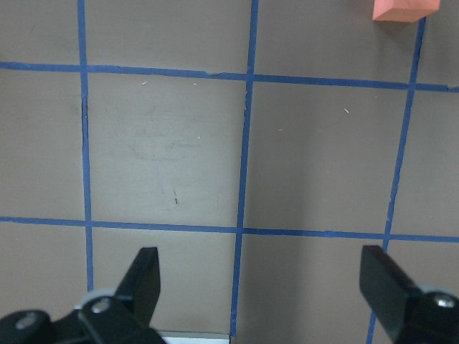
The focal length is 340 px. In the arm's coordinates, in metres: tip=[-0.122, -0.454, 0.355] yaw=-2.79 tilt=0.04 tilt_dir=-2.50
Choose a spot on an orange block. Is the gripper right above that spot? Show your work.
Orange block: at (409, 11)
Where the gripper would land: (239, 150)
Gap right in the image ~ 0.215 m
Gap up in the image ~ 0.181 m
Image right, in the arm's axes = (cos(yaw), sin(yaw)) = (cos(-2.79), sin(-2.79)) = (-0.939, -0.344)
Image up, in the arm's axes = (-sin(yaw), cos(yaw)) = (0.344, -0.939)
Move = gap right * image right + gap up * image up = 0.215 * (-0.939, -0.344) + 0.181 * (0.344, -0.939) = (-0.140, -0.244) m
New position = tip + move = (-0.122, -0.454) + (-0.140, -0.244) = (-0.262, -0.698) m
Length of the move = sqrt((-0.140)**2 + (-0.244)**2) = 0.281 m
Lined up (within 0.02 m)? 0.281 >= 0.02, so no
